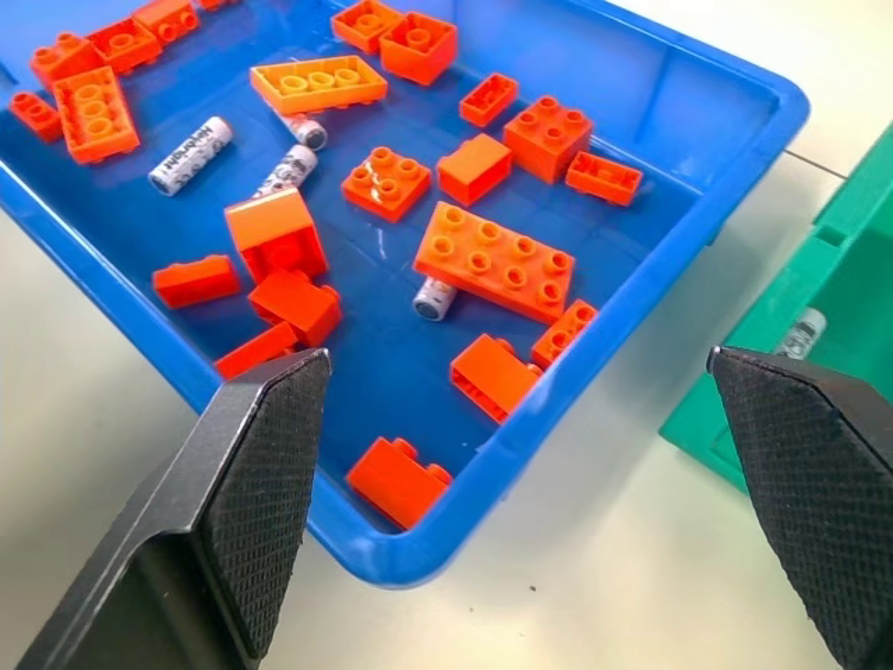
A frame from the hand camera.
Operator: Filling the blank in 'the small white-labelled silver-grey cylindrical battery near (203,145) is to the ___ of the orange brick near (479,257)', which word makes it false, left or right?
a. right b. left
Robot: a
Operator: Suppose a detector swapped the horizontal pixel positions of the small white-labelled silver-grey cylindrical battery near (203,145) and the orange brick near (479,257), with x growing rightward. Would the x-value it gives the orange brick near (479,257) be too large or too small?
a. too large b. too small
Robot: b
